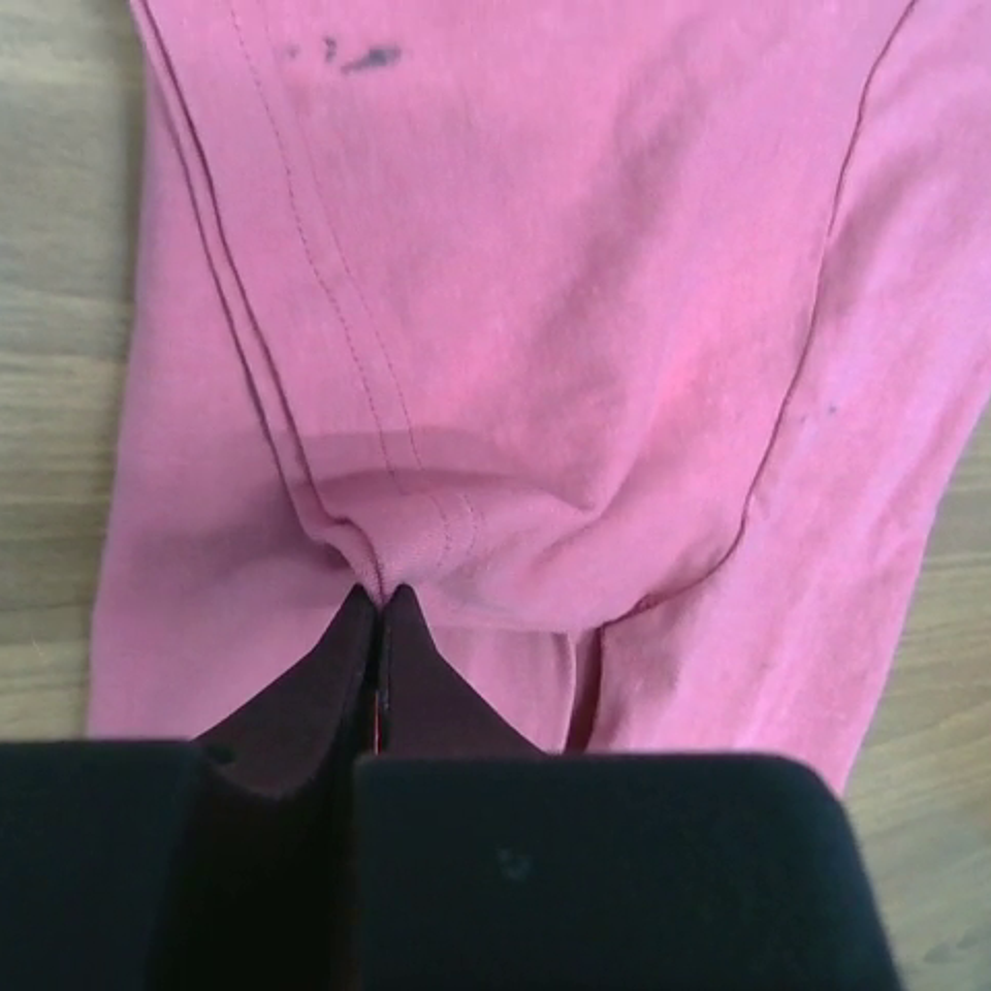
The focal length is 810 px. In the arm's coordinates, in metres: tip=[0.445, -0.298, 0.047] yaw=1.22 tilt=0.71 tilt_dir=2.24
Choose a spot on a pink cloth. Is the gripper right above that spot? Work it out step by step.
Pink cloth: pixel (591, 321)
Spot straight below the gripper: (361, 572)
Gap right in the image: about 0.059 m
Gap up in the image: about 0.046 m
Image right, in the arm's axes = (cos(yaw), sin(yaw)) = (cos(1.22), sin(1.22)) = (0.344, 0.939)
Image up, in the arm's axes = (-sin(yaw), cos(yaw)) = (-0.939, 0.344)
Move = gap right * image right + gap up * image up = 0.059 * (0.344, 0.939) + 0.046 * (-0.939, 0.344) = (-0.023, 0.071) m
New position = tip + move = (0.445, -0.298) + (-0.023, 0.071) = (0.422, -0.227) m
Length of the move = sqrt((-0.023)^2 + 0.071^2) = 0.075 m
Lined up (within 0.02 m)? 0.075 >= 0.02, so no
